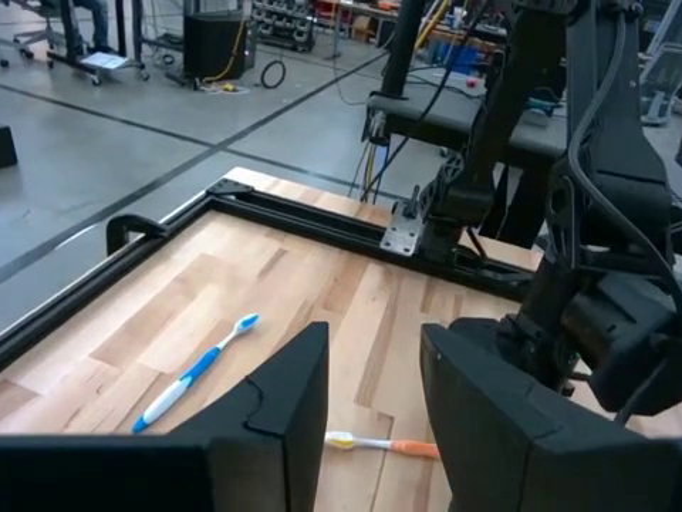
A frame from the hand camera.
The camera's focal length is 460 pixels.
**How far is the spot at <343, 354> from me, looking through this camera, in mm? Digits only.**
516

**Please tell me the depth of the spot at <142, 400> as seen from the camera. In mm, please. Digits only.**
419

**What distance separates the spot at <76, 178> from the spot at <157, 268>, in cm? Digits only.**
219.1

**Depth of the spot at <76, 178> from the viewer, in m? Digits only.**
2.394

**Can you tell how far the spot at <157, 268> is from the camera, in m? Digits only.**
0.585

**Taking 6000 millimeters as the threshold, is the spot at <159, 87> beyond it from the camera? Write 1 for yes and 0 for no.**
0

